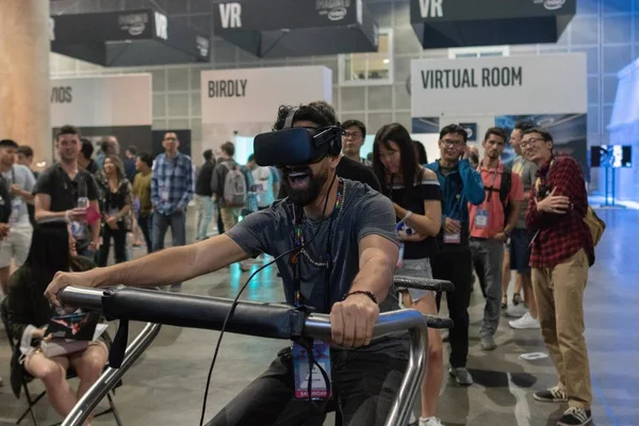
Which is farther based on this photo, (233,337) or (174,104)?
(174,104)

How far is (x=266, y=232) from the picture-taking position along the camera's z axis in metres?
2.04

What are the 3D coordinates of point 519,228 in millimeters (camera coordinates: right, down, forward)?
(1740, 135, 5828)

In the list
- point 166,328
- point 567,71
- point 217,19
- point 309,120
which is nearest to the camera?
point 309,120

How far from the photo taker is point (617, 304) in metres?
6.45

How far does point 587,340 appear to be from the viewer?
16.9ft

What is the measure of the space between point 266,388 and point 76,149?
3.66m

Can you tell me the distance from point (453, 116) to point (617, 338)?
5.16 metres

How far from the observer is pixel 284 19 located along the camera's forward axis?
1152 cm

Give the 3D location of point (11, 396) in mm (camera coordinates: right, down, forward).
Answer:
(-1820, 1084, 3949)

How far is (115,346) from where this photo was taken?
1469 millimetres

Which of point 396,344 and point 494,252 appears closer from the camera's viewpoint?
point 396,344

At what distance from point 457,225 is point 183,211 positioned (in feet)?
13.9

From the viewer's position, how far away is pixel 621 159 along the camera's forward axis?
17.8 meters

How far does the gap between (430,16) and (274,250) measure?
898cm

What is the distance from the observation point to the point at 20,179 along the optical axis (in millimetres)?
6398

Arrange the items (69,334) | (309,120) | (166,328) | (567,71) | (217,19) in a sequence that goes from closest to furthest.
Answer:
(309,120), (69,334), (166,328), (567,71), (217,19)

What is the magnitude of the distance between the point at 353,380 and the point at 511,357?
3294 millimetres

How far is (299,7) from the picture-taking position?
11.4m

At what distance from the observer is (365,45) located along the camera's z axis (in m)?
14.2

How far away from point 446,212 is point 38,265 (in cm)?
236

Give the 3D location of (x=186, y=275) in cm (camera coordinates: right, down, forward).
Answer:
(-39, 18, 195)

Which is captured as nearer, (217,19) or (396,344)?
(396,344)
